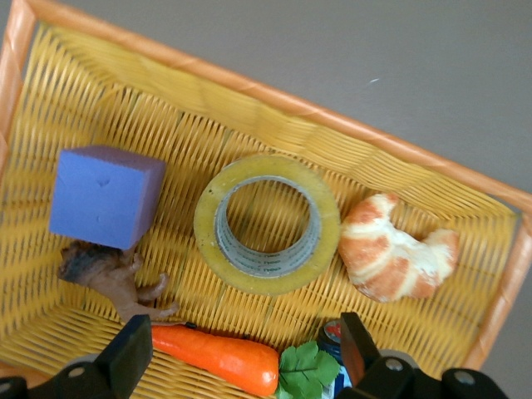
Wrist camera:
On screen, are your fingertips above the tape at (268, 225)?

No

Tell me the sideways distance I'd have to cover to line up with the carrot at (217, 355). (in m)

Left: 0.034 metres

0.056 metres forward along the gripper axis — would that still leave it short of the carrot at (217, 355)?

Yes

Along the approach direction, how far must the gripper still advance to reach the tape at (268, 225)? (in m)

0.136 metres

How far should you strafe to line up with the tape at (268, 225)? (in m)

Right: 0.012 metres

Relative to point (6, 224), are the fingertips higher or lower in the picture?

Lower

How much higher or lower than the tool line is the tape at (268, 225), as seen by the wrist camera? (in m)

Up: 0.021 metres

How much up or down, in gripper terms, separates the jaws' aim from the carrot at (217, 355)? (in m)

Down: 0.094 metres

